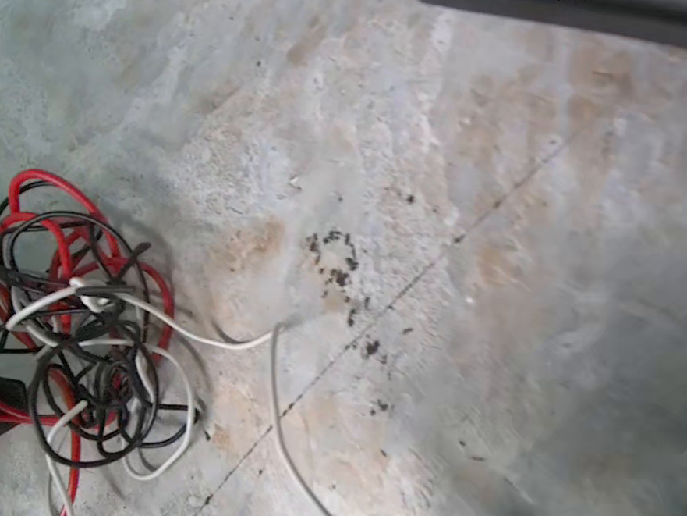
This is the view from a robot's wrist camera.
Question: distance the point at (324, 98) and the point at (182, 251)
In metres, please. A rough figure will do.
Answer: roughly 0.07 metres

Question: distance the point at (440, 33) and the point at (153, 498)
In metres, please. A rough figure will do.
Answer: roughly 0.17 metres

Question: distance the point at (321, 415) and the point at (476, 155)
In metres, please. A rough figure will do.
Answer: roughly 0.08 metres

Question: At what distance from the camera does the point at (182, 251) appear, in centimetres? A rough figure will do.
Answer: roughly 20 centimetres

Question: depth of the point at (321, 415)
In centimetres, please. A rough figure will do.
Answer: roughly 15 centimetres

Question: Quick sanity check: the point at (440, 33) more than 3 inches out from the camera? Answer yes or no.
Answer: yes

